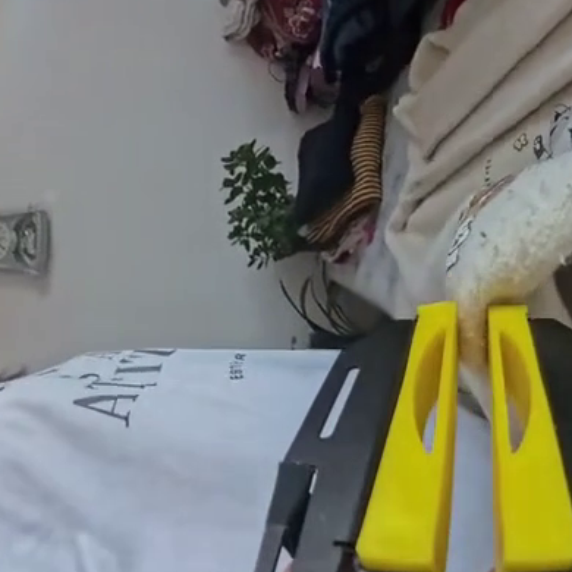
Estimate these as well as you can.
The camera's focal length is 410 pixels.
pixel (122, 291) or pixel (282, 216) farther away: pixel (122, 291)
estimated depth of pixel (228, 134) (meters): 2.3
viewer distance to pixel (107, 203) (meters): 2.3
